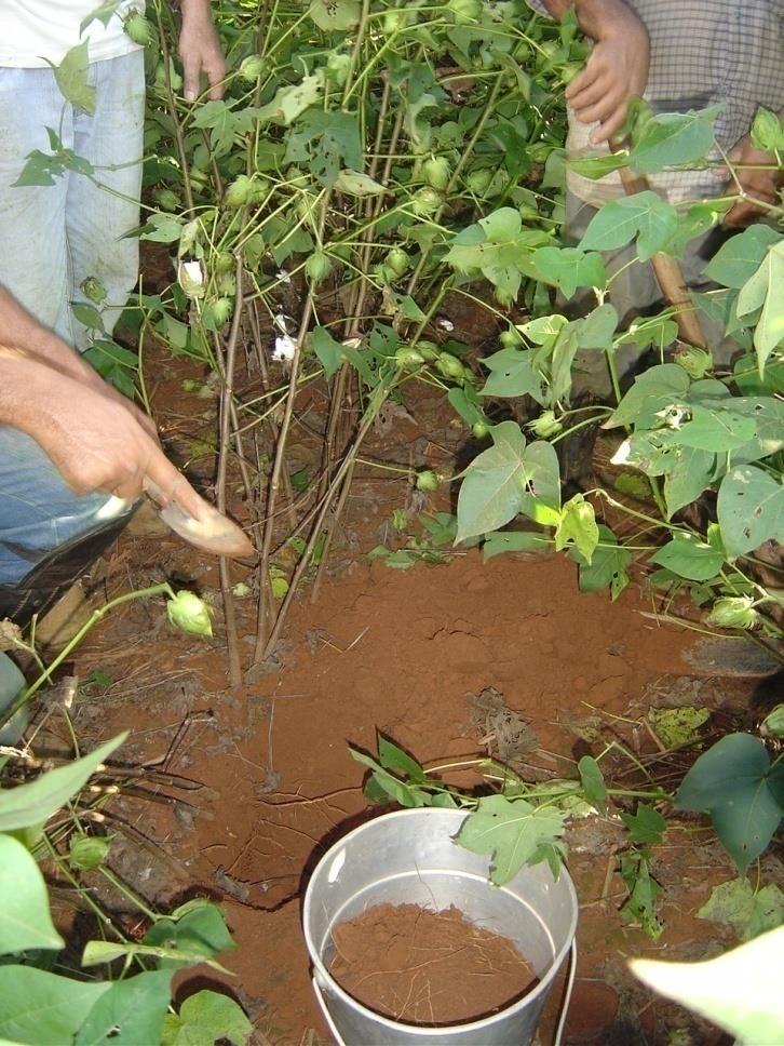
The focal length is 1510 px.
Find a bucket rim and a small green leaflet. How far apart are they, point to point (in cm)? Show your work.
Bucket rim: pixel (432, 1029), depth ≈ 136.9 cm
Small green leaflet: pixel (512, 834), depth ≈ 144.7 cm
Offset across the image ≈ 17.9 cm
Depth offset = 144.7 − 136.9 = 7.8 cm
Total distance = √(offset across the image² + depth offset²) = √(17.9² + 7.8²) = 19.5 cm
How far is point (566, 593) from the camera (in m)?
1.938
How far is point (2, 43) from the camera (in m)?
1.547
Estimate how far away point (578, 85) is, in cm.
154.4
